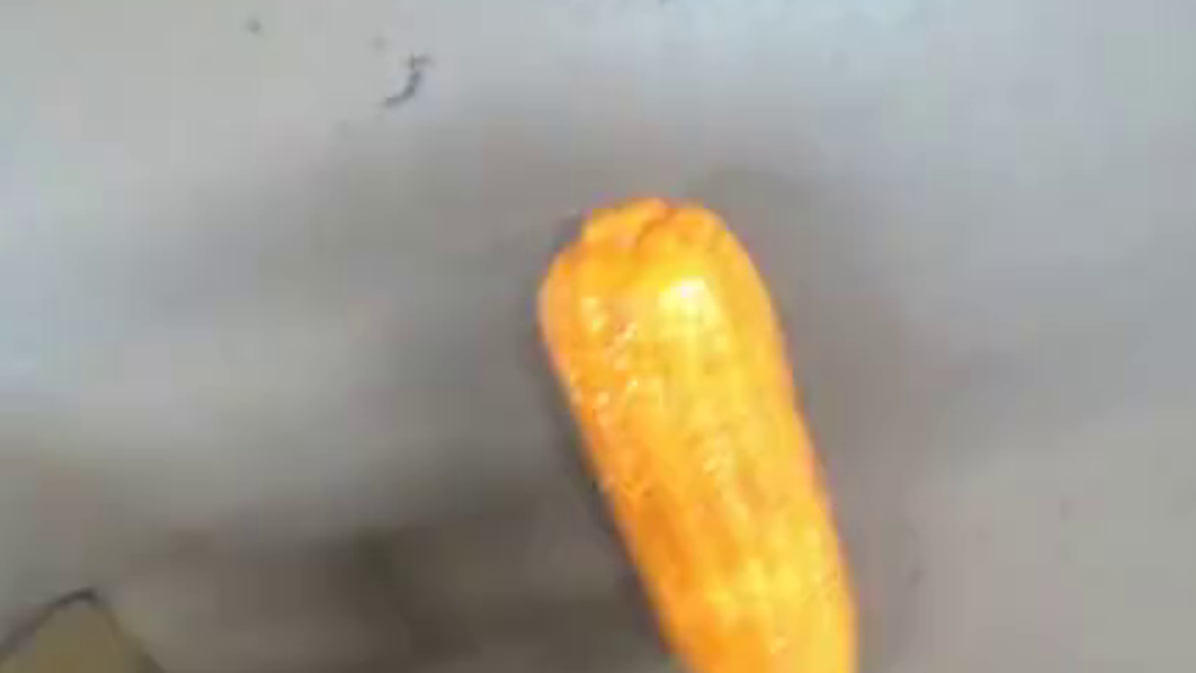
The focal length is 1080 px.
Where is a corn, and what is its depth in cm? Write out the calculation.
Location: (657, 323)
Edge pixels: (613, 511), (807, 435)
Span in the image = √((807 - 613)² + (511 - 435)²) = 208 px
Real span ≈ 4.5 cm
Depth = focal length × real span / span in the image = 1080 × 4.5 / 208 = 23.4 cm
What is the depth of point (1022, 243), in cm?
23.8
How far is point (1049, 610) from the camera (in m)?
0.266
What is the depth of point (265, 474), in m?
0.277
